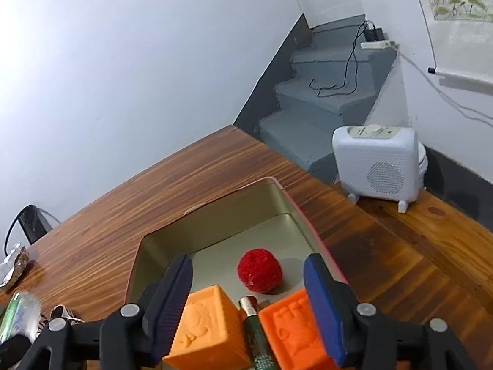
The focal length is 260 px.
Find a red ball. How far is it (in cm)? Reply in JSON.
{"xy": [258, 269], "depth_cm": 21.6}
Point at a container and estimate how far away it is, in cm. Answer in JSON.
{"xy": [210, 215], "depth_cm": 30.2}
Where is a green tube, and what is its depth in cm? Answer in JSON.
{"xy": [269, 365], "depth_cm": 15.4}
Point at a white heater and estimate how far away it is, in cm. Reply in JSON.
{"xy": [379, 163], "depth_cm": 58.7}
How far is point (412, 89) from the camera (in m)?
0.987
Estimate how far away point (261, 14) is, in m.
1.559
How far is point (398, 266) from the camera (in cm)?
19.5
